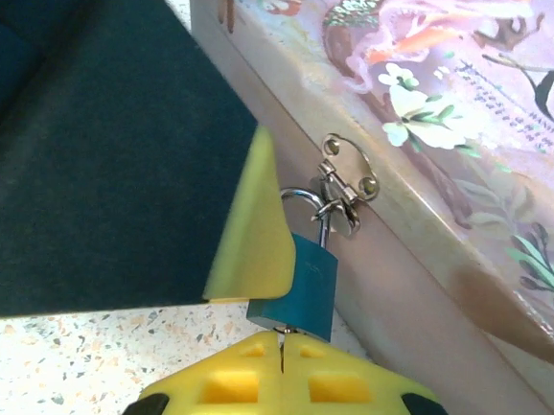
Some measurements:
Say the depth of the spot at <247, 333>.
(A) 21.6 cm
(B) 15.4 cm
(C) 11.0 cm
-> B
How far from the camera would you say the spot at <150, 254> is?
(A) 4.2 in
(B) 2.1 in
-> B
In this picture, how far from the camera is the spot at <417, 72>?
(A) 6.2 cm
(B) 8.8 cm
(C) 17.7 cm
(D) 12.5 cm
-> D
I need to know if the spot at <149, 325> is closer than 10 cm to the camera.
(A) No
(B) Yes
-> A
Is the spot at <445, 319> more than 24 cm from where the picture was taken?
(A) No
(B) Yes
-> A
